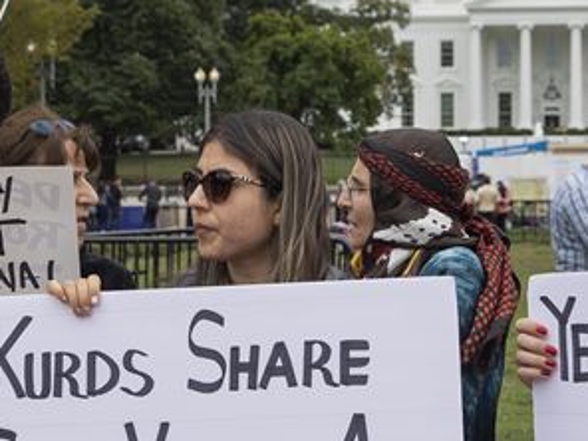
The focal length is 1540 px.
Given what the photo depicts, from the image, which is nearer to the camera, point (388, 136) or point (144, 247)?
point (388, 136)

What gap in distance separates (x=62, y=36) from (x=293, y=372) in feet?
161

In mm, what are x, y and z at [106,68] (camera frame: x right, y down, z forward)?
(-8200, -6621, 67527)

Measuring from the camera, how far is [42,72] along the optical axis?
2040 inches

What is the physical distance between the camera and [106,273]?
375cm

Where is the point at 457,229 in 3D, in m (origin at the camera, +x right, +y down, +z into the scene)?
(0.41, 0.02, 3.83)

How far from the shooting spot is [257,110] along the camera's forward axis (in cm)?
353

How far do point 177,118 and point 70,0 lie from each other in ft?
67.6

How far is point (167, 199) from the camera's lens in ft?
161

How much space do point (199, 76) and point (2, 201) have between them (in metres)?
44.8

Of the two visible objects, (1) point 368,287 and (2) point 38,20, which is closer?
(1) point 368,287

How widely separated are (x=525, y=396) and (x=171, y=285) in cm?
937

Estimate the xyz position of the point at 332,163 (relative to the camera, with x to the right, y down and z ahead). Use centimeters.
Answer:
(176, -258, 7076)

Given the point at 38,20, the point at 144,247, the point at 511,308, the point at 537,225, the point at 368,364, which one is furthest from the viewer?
the point at 38,20

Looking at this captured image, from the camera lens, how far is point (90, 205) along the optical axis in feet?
14.0

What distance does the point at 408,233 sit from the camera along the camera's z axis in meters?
3.82

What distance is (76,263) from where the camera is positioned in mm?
3495

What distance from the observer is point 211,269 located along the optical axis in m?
3.35

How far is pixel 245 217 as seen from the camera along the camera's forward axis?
127 inches

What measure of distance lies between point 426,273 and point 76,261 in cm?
81

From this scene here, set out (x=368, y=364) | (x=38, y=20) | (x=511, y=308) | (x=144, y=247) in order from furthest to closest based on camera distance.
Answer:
(x=38, y=20), (x=144, y=247), (x=511, y=308), (x=368, y=364)

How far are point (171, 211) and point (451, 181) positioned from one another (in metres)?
36.7

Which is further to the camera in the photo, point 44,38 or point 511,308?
point 44,38
